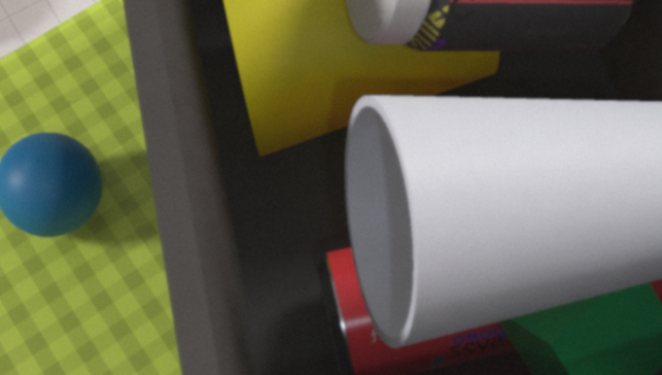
Input: I want to know how far pixel (64, 271) is from the camera.
Output: 47.7 centimeters
Input: Is the cup at pixel (526, 204) nearer to the camera than pixel (626, 81), or the other way round?
Output: The cup at pixel (526, 204)
Input: Do you think pixel (594, 14) or pixel (69, 152) is closer to the camera?
Output: Pixel (594, 14)
Input: Tell me the distance from the viewpoint to the cube at pixel (597, 346).
Output: 35.9 centimeters
Input: Compared with pixel (387, 226), is pixel (610, 157) farther from the camera? Reply YES or NO.
Output: NO
